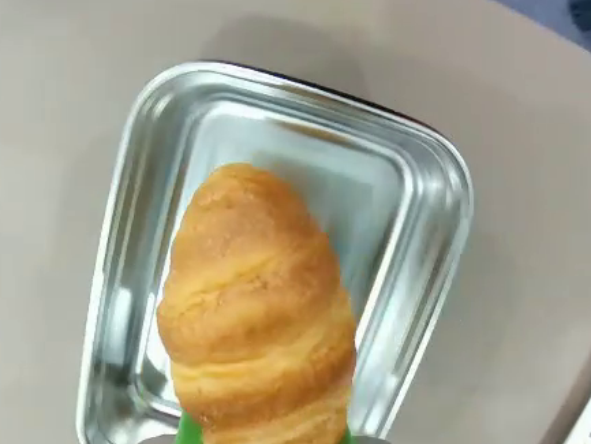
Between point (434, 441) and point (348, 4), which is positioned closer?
point (348, 4)

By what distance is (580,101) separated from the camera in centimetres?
21.5

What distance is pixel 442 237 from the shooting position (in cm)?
18.2

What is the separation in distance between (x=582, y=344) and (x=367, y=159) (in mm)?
162

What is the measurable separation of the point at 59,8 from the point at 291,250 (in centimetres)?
18.8

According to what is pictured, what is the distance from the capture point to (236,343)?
0.102 meters

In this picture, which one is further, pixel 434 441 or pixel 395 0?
pixel 434 441

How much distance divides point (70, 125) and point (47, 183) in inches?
1.26

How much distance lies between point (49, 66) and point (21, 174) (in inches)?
2.22

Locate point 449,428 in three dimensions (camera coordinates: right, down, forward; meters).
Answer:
(0.088, 0.113, 0.250)

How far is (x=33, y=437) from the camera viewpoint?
0.838 ft

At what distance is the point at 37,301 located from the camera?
236 mm

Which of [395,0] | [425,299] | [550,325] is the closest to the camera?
[425,299]

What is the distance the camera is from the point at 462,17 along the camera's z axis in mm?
209

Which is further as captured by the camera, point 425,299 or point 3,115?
point 3,115

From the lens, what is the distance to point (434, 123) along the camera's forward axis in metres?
0.219

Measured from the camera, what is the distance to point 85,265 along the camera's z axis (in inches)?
9.15

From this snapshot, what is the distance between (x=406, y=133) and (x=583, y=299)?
0.498ft

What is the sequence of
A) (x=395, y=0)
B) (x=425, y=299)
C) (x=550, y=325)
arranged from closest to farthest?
(x=425, y=299)
(x=395, y=0)
(x=550, y=325)

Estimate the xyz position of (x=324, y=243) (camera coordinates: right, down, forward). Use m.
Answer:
(0.007, 0.005, 0.114)

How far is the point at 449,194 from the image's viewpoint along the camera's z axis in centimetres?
17.9

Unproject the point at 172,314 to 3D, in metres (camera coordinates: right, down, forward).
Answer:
(-0.028, 0.021, 0.108)

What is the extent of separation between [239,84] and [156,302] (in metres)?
0.119
